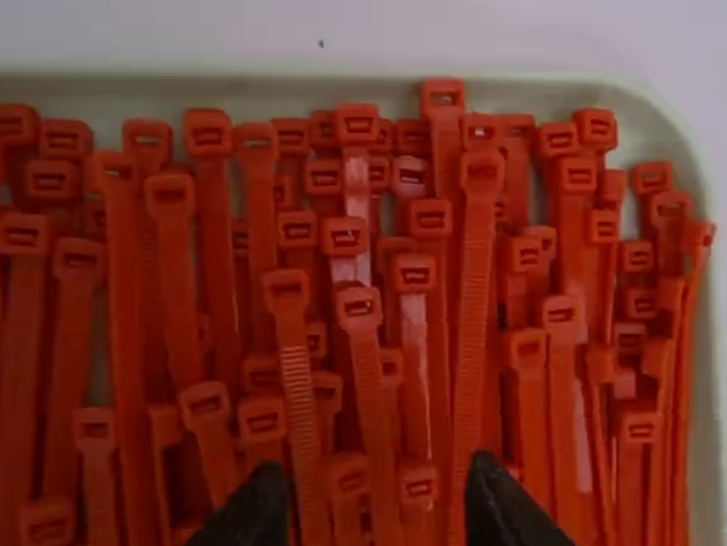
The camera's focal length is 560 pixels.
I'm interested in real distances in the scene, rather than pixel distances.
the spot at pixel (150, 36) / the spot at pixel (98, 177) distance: 3.8 cm
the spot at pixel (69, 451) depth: 11.0 cm
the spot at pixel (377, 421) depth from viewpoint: 11.7 cm
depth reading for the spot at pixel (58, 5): 12.0 cm
